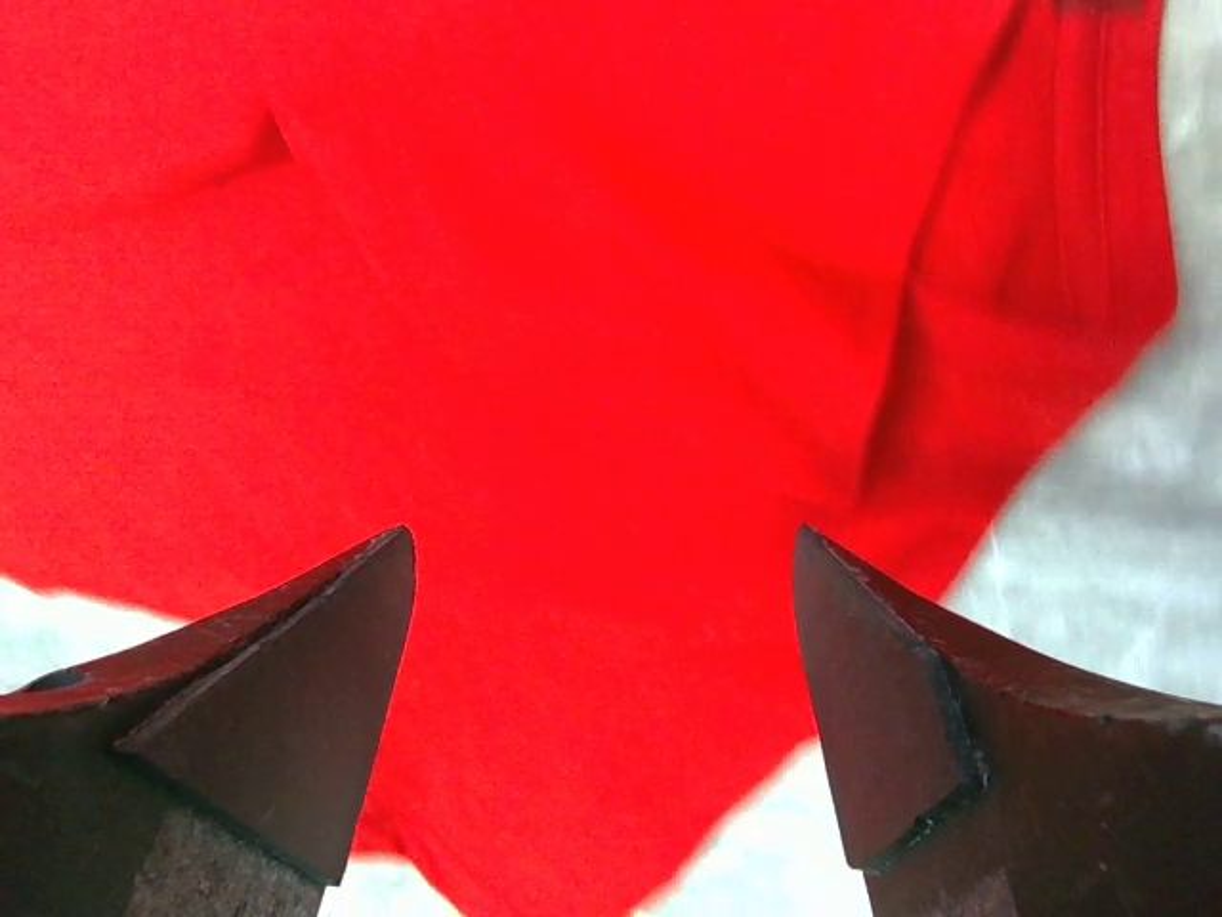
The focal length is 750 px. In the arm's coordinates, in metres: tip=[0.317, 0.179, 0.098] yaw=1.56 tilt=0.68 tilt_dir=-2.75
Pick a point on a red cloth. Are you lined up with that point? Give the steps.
Red cloth: at (592, 291)
Spot straight below the gripper: (696, 447)
Gap right in the image ≈ -0.031 m
Gap up in the image ≈ 0.046 m
Image right, in the arm's axes = (cos(yaw), sin(yaw)) = (cos(1.56), sin(1.56)) = (0.011, 1.000)
Image up, in the arm's axes = (-sin(yaw), cos(yaw)) = (-1.000, 0.011)
Move = gap right × image right + gap up × image up = -0.031 × (0.011, 1.000) + 0.046 × (-1.000, 0.011) = (-0.046, -0.030) m
New position = tip + move = (0.317, 0.179) + (-0.046, -0.030) = (0.271, 0.149) m
Length of the move = √((-0.046)² + (-0.030)²) = 0.055 m
Lined up (within 0.02 m)? 0.055 ≥ 0.02, so no
